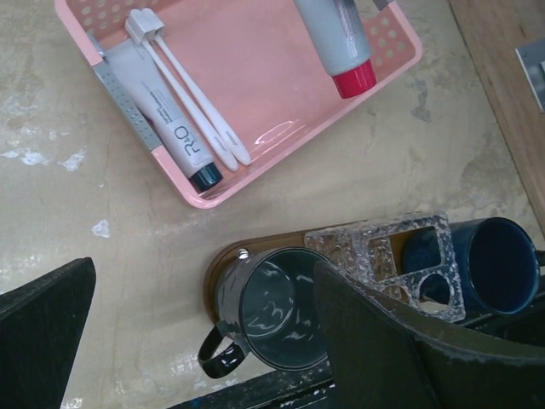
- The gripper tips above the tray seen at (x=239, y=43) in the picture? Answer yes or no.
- No.
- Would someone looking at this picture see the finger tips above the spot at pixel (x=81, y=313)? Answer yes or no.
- Yes.
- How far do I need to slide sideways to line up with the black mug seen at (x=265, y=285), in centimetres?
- To be in line with the black mug seen at (x=265, y=285), the fingertips should slide 4.9 cm right.
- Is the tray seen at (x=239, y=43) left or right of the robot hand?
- To center on the tray seen at (x=239, y=43), the arm must translate right.
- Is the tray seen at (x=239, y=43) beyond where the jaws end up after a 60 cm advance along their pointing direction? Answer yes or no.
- No.
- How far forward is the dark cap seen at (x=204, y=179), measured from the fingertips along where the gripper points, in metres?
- The approach-axis offset between the TCP and the dark cap seen at (x=204, y=179) is 0.172 m.
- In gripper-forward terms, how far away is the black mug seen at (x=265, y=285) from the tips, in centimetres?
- The approach-axis offset between the TCP and the black mug seen at (x=265, y=285) is 9.6 cm.
